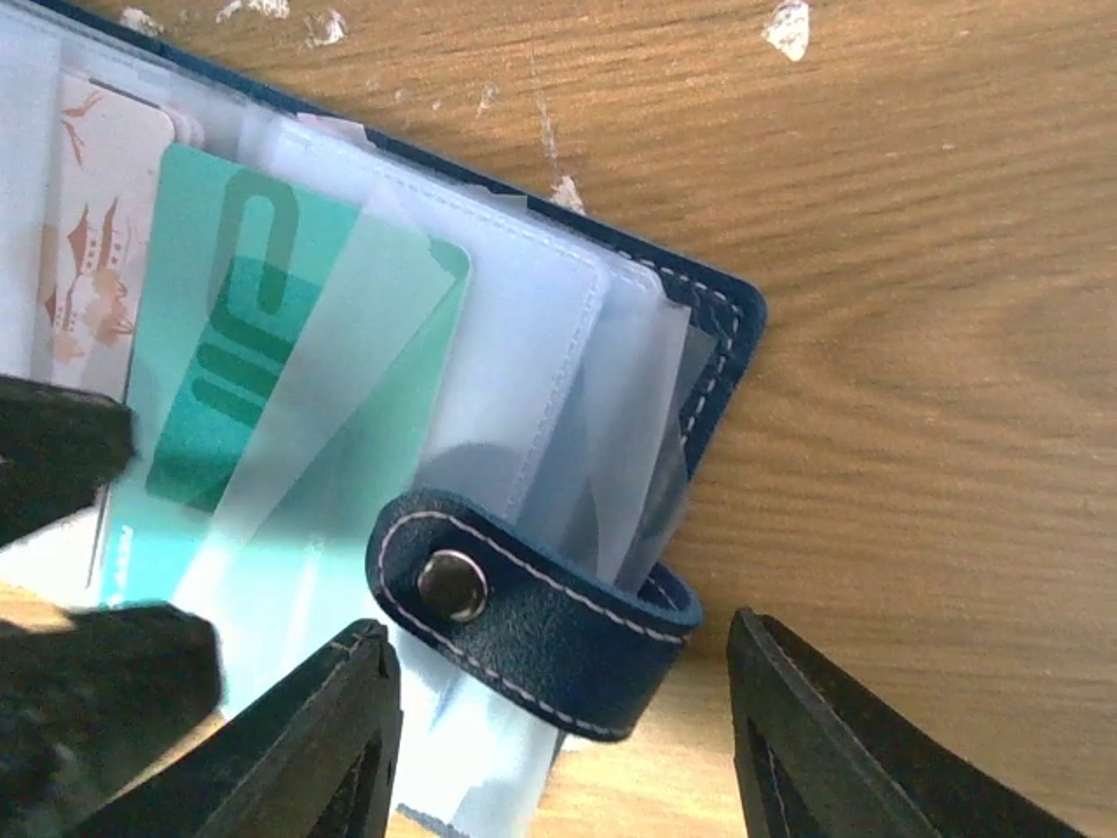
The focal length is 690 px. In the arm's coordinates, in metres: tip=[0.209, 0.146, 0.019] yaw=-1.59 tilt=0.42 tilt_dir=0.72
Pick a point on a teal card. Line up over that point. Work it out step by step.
Teal card: pixel (297, 323)
Going straight down, the gripper lands at: (564, 656)
Offset right in the picture ≈ -0.038 m
Offset up in the picture ≈ 0.046 m
Picture right, in the arm's axes = (cos(yaw), sin(yaw)) = (cos(-1.59), sin(-1.59)) = (-0.019, -1.000)
Picture up, in the arm's axes = (-sin(yaw), cos(yaw)) = (1.000, -0.019)
Move = offset right × picture right + offset up × picture up = -0.038 × (-0.019, -1.000) + 0.046 × (1.000, -0.019) = (0.047, 0.037) m
Goal = tip + move = (0.209, 0.146) + (0.047, 0.037) = (0.256, 0.183) m
Distance to move = √(0.047² + 0.037²) = 0.060 m
Lined up before the move (within 0.02 m)? 0.060 ≥ 0.02, so no
